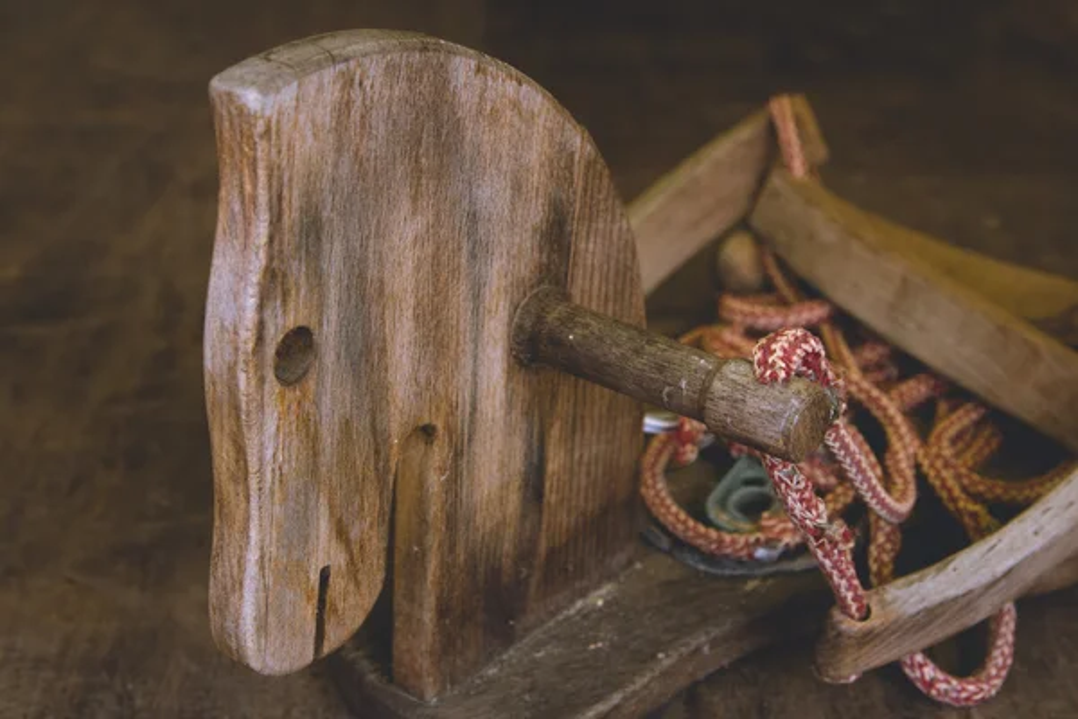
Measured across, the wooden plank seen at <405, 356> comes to 5.1 inches.
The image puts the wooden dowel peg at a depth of 28.3 inches.
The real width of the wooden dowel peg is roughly 0.8 inches.
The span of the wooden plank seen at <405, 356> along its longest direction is 7.8 inches.
